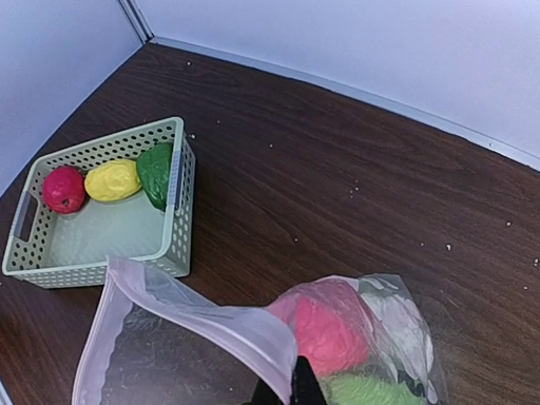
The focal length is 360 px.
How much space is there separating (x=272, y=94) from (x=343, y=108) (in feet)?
0.402

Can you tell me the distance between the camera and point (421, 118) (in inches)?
18.58

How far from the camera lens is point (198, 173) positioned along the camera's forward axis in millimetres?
518

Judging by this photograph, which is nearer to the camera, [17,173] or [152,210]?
[152,210]

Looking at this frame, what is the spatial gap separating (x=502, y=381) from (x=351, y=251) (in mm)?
228

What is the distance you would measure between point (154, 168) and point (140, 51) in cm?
46.3

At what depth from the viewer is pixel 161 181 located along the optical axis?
0.451 meters

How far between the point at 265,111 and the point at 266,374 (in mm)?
504

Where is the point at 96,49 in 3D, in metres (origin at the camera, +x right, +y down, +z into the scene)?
(-0.421, -0.360, 0.734)

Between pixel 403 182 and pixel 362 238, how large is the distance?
93 millimetres

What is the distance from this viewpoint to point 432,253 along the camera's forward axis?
37.5 centimetres

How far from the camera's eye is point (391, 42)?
425 mm

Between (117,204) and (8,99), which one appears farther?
(8,99)

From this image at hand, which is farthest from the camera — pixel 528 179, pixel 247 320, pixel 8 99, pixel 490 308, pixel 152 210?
pixel 8 99

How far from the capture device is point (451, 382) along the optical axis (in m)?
0.301

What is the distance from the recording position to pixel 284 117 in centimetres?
53.3

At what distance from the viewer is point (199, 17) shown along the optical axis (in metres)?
0.635

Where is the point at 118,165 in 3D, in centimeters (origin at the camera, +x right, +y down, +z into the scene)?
(-22.2, -5.3, 49.1)

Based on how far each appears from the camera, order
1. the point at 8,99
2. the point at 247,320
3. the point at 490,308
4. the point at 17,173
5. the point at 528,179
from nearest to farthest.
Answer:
the point at 247,320, the point at 490,308, the point at 528,179, the point at 8,99, the point at 17,173

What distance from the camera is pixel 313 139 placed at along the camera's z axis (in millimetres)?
497

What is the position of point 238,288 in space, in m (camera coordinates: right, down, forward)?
(-0.037, 0.101, 0.415)

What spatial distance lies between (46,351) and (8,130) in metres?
0.495

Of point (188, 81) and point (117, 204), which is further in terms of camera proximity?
point (188, 81)
